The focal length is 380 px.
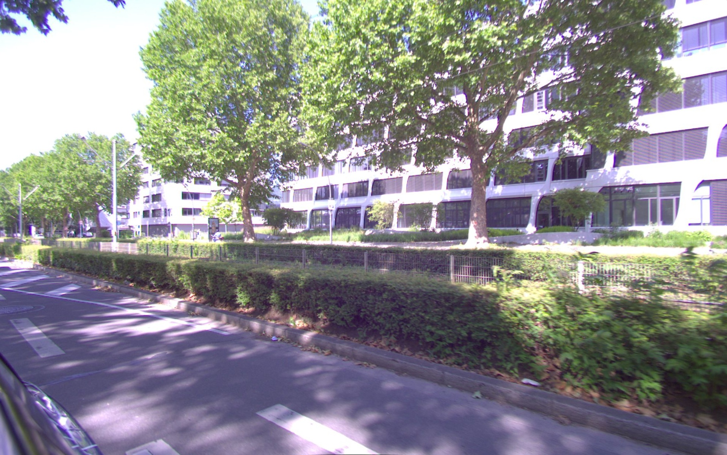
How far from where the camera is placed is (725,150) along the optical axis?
24.9m

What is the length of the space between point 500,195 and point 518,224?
3.52 meters

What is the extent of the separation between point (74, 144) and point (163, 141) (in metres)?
52.5

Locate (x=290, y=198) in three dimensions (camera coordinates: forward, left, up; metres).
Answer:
(64.02, 11.36, 4.63)

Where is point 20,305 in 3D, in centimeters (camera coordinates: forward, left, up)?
(787, 703, -159)

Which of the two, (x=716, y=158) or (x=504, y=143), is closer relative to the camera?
(x=504, y=143)

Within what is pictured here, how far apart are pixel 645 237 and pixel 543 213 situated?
15.6 m

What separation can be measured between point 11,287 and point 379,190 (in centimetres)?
4324

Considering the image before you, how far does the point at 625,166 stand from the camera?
2833 centimetres

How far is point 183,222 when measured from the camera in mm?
78717

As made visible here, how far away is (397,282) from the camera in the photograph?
10.5 meters

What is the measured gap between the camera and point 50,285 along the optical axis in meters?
11.2

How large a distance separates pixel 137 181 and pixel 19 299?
7267 cm

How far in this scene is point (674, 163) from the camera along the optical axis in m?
26.5

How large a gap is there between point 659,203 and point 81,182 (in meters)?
79.7

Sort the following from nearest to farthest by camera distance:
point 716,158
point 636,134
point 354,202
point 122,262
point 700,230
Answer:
point 122,262 < point 636,134 < point 700,230 < point 716,158 < point 354,202

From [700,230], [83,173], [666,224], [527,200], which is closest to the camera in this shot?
[700,230]

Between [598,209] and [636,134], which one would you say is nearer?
[636,134]

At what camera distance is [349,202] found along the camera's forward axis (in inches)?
2166

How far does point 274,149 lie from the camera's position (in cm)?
3907

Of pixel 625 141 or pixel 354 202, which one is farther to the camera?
pixel 354 202

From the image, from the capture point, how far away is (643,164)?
27594 mm

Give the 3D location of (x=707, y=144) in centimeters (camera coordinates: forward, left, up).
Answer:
(2543, -2352, 533)
